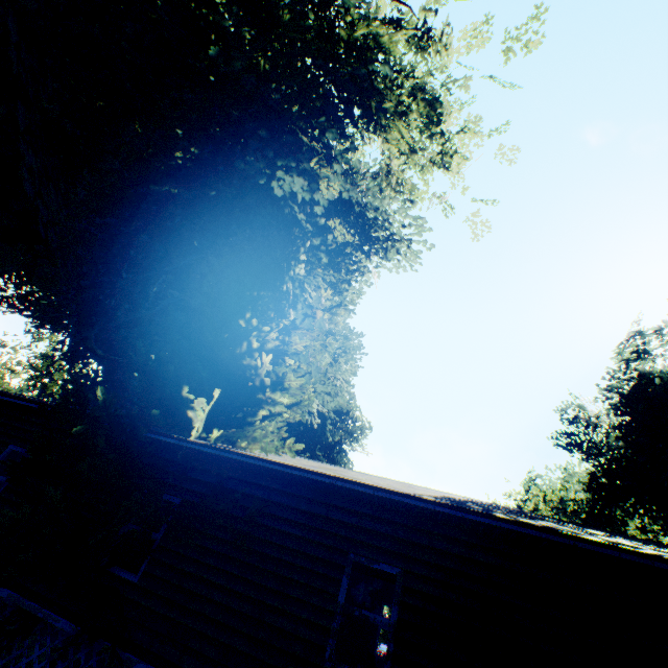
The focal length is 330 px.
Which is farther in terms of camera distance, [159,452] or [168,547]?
[159,452]

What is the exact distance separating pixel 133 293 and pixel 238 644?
8591 mm

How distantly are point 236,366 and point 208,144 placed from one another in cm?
622

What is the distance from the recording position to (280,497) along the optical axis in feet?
23.8

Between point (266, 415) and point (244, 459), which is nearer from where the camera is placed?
point (244, 459)

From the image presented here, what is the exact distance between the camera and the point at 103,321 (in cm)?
944

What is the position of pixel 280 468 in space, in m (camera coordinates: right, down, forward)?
(-1.04, 2.58, 6.43)

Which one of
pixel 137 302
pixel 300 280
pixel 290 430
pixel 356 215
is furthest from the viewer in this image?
pixel 290 430

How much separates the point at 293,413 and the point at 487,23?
15155mm

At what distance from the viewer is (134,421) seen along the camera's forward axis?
730 centimetres

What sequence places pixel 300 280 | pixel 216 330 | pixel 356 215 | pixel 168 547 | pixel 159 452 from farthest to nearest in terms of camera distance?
pixel 356 215 → pixel 300 280 → pixel 216 330 → pixel 159 452 → pixel 168 547

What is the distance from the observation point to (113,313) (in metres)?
9.15

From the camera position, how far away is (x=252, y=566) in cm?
648

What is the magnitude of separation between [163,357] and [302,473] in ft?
21.0

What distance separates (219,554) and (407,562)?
3.70m

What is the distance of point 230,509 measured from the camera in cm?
697

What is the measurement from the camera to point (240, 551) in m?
6.69

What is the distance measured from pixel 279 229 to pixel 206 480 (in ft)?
24.9

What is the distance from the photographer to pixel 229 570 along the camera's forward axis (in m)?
6.50

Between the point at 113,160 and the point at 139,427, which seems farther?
the point at 113,160

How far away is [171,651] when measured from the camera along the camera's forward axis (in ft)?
19.1

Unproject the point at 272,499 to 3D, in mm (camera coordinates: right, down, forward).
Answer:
(-1328, 3597, 7262)

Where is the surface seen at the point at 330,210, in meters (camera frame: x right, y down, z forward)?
(-0.12, -4.09, 11.05)
